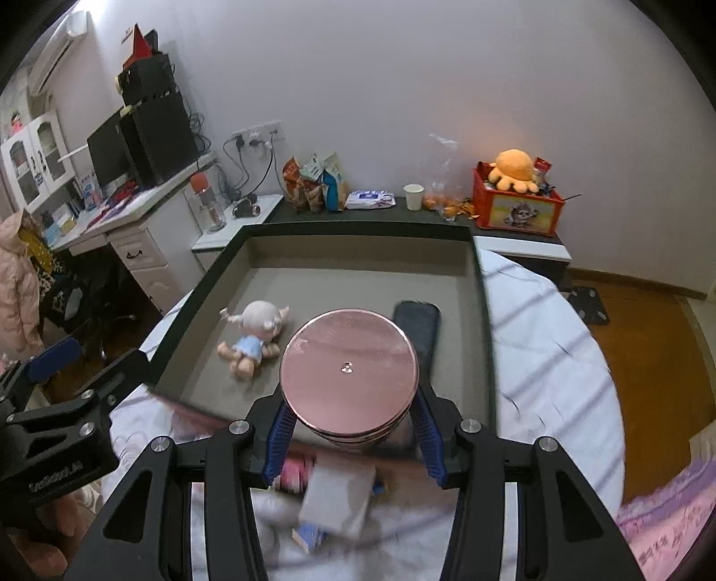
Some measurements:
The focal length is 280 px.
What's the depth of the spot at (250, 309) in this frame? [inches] 9.2 inches
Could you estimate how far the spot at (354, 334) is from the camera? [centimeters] 9.0 centimeters
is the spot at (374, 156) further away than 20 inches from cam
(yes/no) Yes
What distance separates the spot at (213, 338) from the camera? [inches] 10.4 inches
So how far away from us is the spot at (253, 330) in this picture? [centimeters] 22.8 centimeters
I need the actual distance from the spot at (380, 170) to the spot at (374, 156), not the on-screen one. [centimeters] 6.0 centimeters
